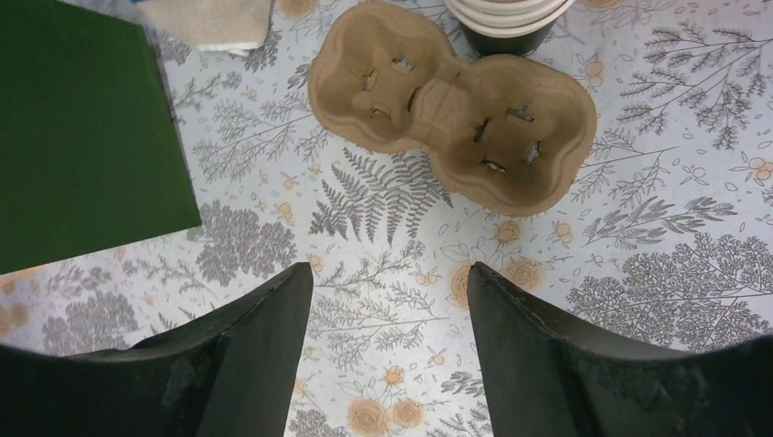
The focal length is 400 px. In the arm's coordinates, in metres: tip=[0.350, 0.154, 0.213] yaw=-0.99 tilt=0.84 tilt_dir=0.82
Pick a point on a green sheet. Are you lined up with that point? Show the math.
Green sheet: at (97, 195)
Going straight down, the gripper lands at: (452, 229)
Gap right in the image ≈ -0.284 m
Gap up in the image ≈ 0.032 m
Image right, in the arm's axes = (cos(yaw), sin(yaw)) = (cos(-0.99), sin(-0.99)) = (0.549, -0.836)
Image up, in the arm's axes = (-sin(yaw), cos(yaw)) = (0.836, 0.549)
Move = gap right × image right + gap up × image up = -0.284 × (0.549, -0.836) + 0.032 × (0.836, 0.549) = (-0.129, 0.255) m
New position = tip + move = (0.350, 0.154) + (-0.129, 0.255) = (0.221, 0.409) m
Distance to move = √((-0.129)² + 0.255²) = 0.286 m
Lined up (within 0.02 m)? 0.286 ≥ 0.02, so no
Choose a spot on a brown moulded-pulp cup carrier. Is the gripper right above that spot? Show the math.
Brown moulded-pulp cup carrier: at (498, 114)
Going straight down, the gripper lands at: (452, 229)
Gap right in the image ≈ 0.039 m
Gap up in the image ≈ 0.095 m
Image right, in the arm's axes = (cos(yaw), sin(yaw)) = (cos(-0.99), sin(-0.99)) = (0.549, -0.836)
Image up, in the arm's axes = (-sin(yaw), cos(yaw)) = (0.836, 0.549)
Move = gap right × image right + gap up × image up = 0.039 × (0.549, -0.836) + 0.095 × (0.836, 0.549) = (0.101, 0.020) m
New position = tip + move = (0.350, 0.154) + (0.101, 0.020) = (0.451, 0.174) m
Distance to move = √(0.101² + 0.020²) = 0.103 m
Lined up (within 0.02 m)? 0.103 ≥ 0.02, so no
